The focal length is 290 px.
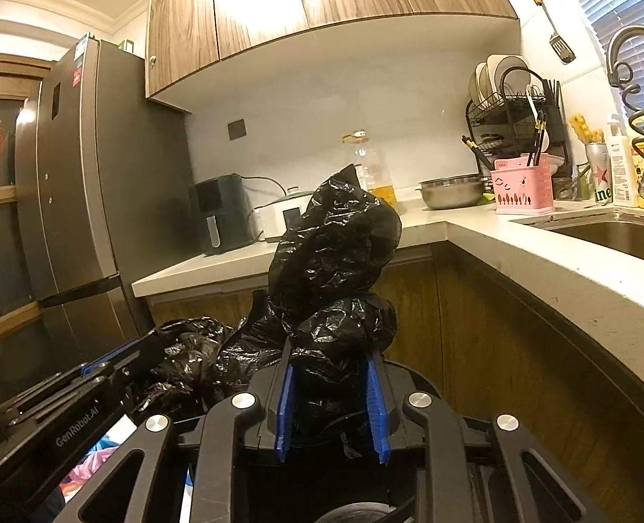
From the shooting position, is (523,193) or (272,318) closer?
(272,318)

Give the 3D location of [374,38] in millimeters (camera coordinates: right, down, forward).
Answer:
(196, -880, 890)

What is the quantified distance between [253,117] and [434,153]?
831 millimetres

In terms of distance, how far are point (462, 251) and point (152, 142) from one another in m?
1.19

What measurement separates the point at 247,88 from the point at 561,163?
1.32 m

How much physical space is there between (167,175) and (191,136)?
0.32m

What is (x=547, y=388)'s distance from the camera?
10.16 inches

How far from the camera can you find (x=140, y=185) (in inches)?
36.34

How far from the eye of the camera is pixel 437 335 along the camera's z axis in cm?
72.8

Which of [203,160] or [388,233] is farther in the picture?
[203,160]

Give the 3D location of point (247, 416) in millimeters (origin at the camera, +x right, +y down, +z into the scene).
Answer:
(-21, 43, 71)

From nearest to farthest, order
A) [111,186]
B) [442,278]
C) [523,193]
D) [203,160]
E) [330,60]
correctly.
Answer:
1. [523,193]
2. [442,278]
3. [111,186]
4. [330,60]
5. [203,160]

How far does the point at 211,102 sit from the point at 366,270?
57.17 inches

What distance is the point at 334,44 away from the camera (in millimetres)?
905

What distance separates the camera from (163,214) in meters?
1.05

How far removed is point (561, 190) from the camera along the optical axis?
65.7cm

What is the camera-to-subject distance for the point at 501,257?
1.113ft

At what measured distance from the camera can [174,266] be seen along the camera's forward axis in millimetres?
1016

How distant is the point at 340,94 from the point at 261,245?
757 mm

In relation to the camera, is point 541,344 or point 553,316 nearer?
point 553,316

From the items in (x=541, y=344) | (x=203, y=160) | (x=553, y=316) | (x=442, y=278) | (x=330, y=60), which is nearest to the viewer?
(x=553, y=316)

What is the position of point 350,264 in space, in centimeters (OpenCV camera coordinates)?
(1.1, 0.1, 11.0)

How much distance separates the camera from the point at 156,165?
40.11 inches
